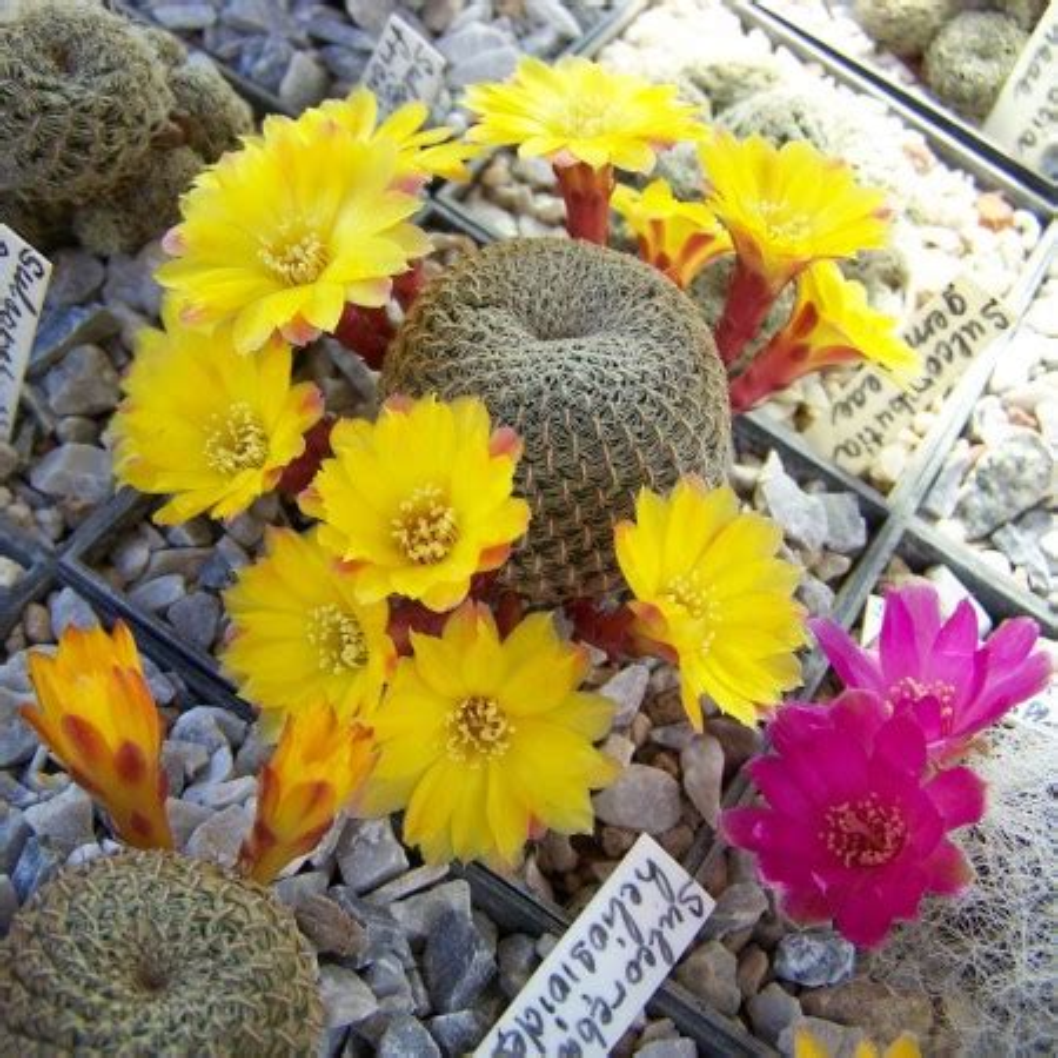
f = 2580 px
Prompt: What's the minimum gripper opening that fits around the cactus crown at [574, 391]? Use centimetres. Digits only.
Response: 5.2

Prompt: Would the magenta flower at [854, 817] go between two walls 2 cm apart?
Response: no

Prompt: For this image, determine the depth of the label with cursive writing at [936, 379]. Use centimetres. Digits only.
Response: 44.1

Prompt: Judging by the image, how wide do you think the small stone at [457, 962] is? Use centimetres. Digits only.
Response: 1.0

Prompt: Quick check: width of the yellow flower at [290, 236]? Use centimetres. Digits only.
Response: 3.7

